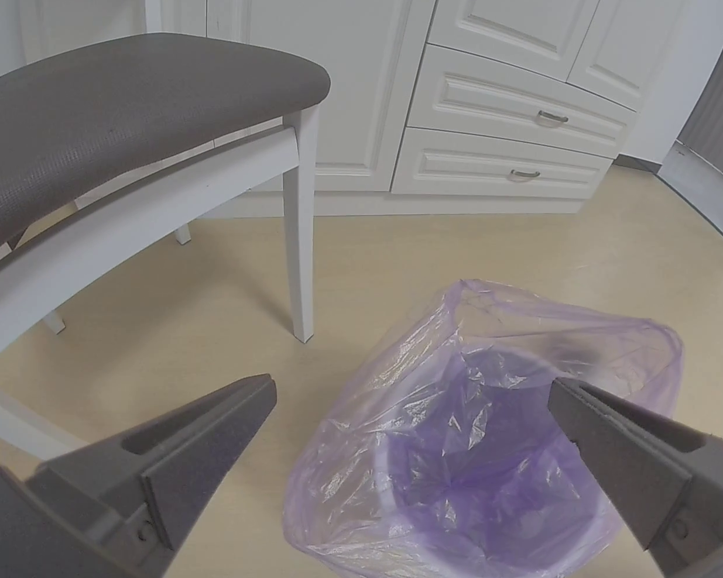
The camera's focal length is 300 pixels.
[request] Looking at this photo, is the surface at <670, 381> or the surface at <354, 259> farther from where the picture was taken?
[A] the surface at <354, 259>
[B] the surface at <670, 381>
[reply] [A] the surface at <354, 259>
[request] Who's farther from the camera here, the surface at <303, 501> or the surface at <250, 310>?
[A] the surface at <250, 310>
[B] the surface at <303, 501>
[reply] [A] the surface at <250, 310>
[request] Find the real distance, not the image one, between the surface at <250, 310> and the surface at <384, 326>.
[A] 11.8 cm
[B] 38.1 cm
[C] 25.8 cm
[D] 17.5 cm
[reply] [C] 25.8 cm
